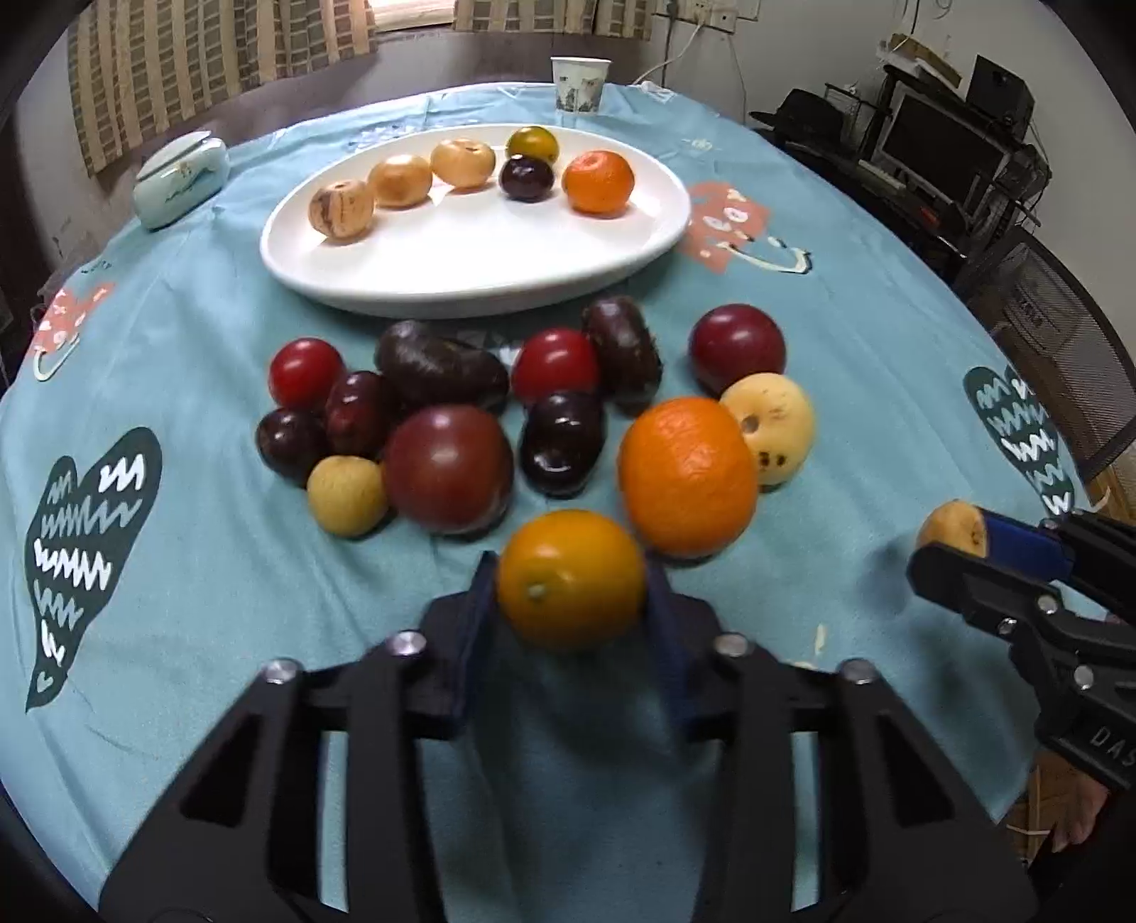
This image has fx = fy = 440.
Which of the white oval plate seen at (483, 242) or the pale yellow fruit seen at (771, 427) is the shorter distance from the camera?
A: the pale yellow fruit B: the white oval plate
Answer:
A
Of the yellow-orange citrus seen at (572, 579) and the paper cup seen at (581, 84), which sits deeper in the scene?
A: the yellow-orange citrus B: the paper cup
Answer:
B
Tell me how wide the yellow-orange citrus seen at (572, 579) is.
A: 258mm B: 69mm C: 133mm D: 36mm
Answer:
D
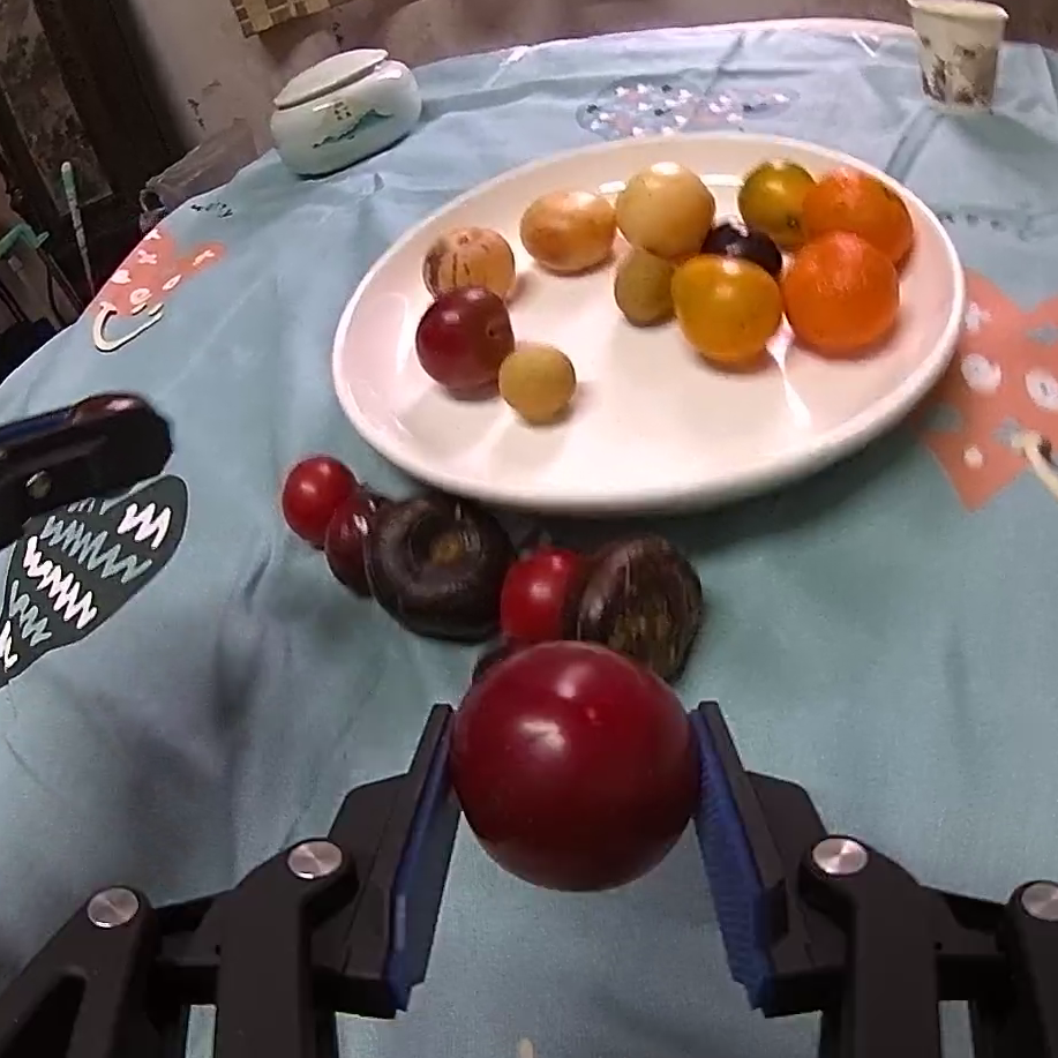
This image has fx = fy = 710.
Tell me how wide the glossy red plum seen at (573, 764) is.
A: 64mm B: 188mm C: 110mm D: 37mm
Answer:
D
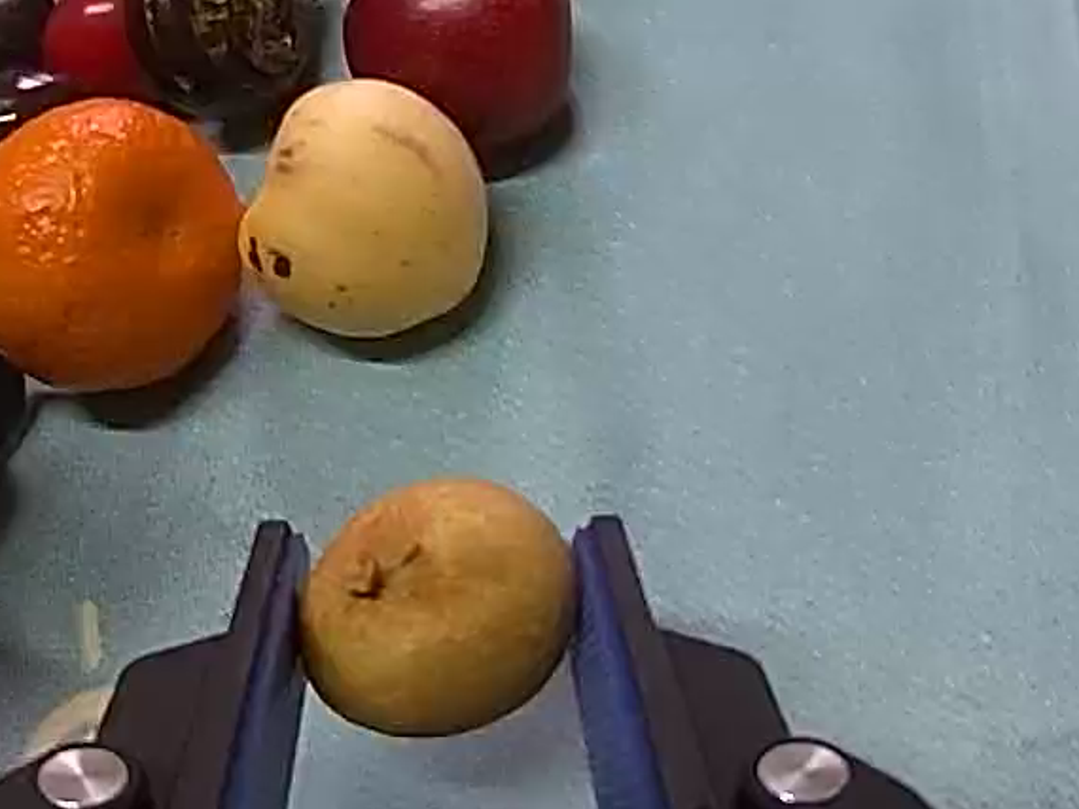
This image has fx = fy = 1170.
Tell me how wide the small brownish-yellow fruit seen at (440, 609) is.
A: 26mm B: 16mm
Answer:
A
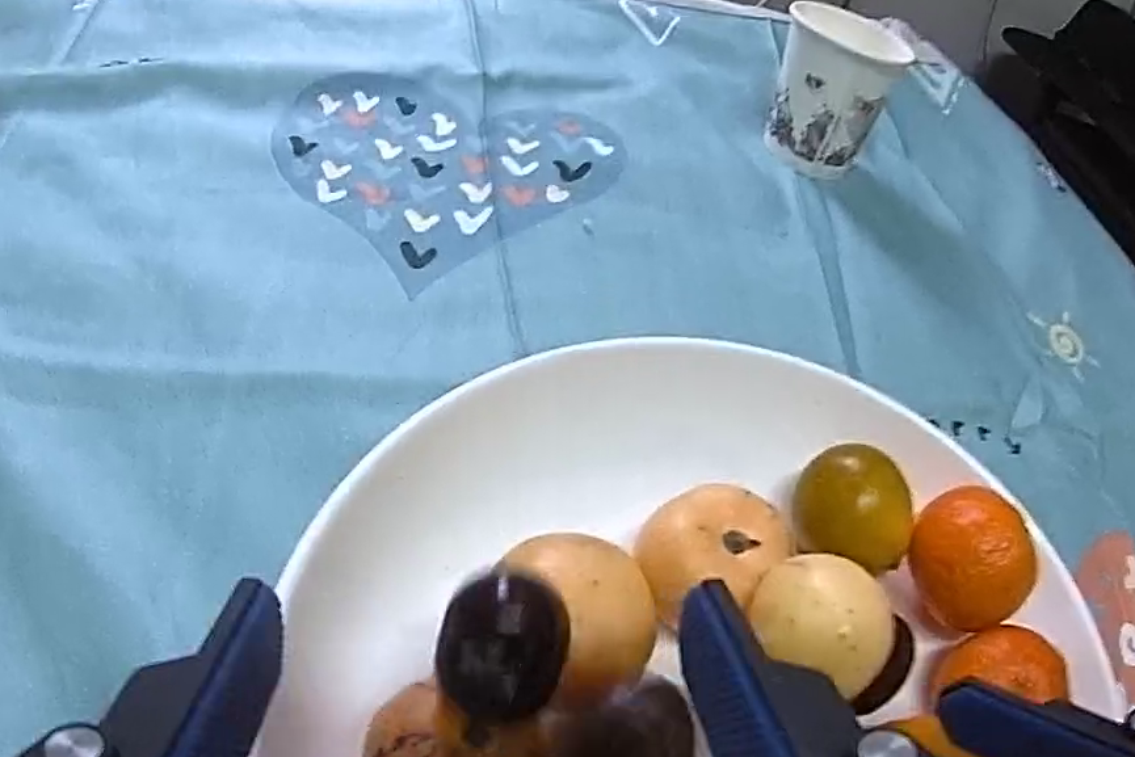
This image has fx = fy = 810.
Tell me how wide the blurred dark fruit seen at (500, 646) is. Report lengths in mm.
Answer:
29mm.
